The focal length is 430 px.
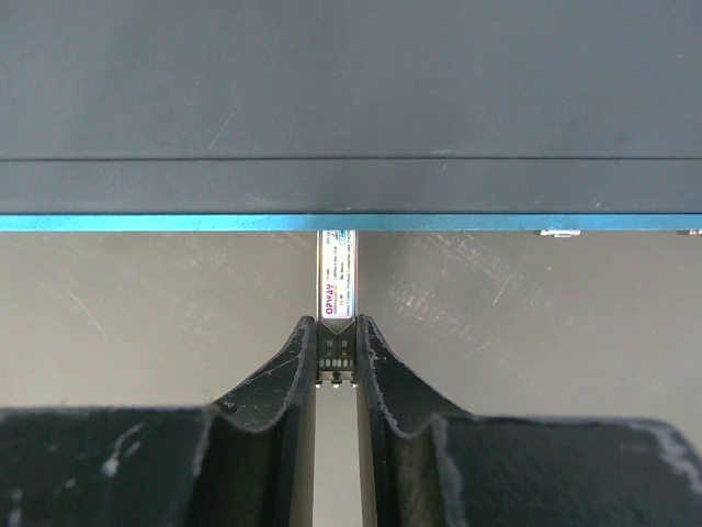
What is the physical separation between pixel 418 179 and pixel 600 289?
10.3 cm

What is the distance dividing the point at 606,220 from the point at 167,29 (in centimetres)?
13.6

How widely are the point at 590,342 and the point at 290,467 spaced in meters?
0.161

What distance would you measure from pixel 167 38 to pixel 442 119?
78 millimetres

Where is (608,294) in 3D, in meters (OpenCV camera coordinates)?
(0.106, 0.011, 0.175)

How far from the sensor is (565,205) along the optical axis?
4.94 inches

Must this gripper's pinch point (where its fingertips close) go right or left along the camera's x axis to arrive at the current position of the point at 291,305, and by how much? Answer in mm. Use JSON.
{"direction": "left", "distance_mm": 21}

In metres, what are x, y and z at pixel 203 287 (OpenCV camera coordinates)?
(-0.059, 0.008, 0.173)

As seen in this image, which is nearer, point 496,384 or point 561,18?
point 561,18

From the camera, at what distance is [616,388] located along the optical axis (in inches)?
7.21

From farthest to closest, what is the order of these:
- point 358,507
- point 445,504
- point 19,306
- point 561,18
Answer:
point 358,507, point 19,306, point 561,18, point 445,504

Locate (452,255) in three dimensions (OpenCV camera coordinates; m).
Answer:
(0.040, -0.005, 0.171)

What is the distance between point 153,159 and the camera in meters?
0.122

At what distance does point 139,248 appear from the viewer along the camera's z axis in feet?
0.556

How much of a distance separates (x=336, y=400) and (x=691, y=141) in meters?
0.152

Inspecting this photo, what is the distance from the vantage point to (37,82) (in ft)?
0.383

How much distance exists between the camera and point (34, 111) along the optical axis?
0.118 metres

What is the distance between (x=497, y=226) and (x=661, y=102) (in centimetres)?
5.7

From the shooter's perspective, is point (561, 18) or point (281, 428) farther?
point (561, 18)

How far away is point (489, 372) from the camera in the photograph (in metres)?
0.181

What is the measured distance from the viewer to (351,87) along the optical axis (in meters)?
0.118

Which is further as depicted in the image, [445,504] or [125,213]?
[125,213]

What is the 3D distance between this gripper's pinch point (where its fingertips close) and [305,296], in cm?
3.0

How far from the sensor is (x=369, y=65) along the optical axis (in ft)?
0.385

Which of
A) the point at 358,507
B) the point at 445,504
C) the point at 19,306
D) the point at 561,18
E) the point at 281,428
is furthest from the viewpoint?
the point at 358,507

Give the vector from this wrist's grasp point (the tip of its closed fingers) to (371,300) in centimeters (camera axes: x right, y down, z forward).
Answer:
(1.2, -0.7, 2.5)

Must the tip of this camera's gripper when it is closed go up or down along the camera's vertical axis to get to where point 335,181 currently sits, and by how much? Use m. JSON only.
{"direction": "up", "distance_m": 0.045}
